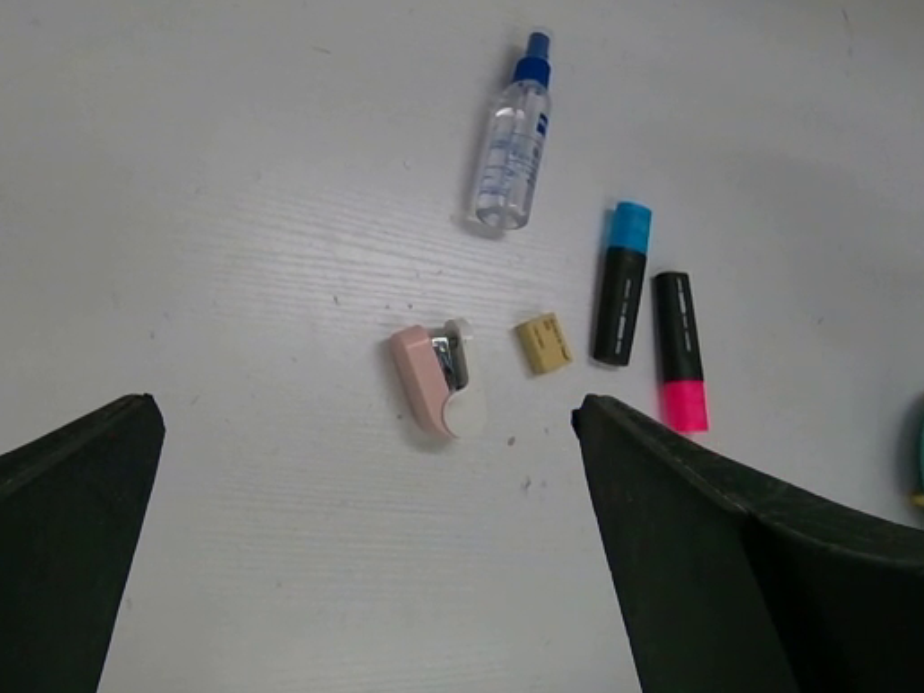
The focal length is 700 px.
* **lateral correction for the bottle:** Right
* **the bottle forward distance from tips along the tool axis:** 26.2 centimetres
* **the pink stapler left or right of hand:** Right
